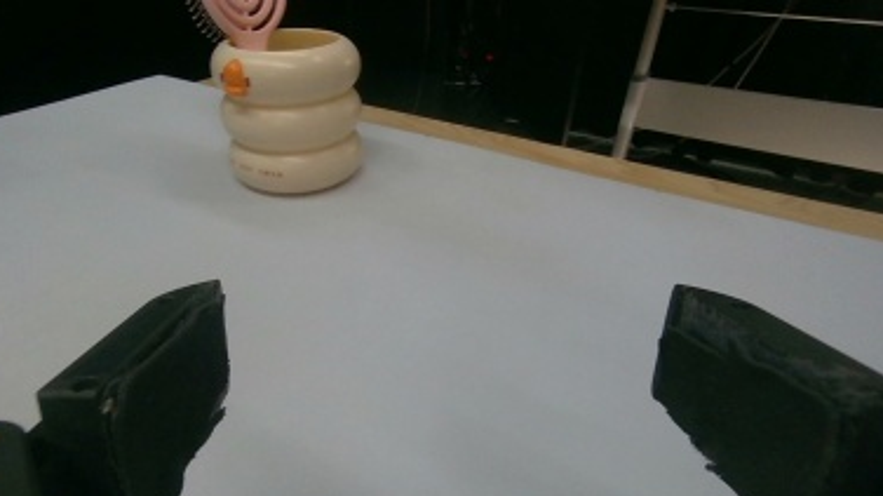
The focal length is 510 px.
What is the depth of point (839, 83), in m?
1.41
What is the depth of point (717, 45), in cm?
152.5
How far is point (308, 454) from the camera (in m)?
0.20
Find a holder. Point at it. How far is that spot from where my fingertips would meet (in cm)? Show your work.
Where the fingertips would meet: at (429, 311), depth ≈ 11.2 cm
Holder: at (290, 109), depth ≈ 33.6 cm
Forward = object depth - fingertip depth = 33.6 - 11.2 = 22.4 cm
Right of the fingertips ≈ -7.4 cm
Down from the fingertips ≈ -12.0 cm
Straight-line distance = sqrt(forward^2 + right^2 + down^2) = sqrt(22.4^2 + (-7.4)^2 + (-12.0)^2) = 26.5 cm
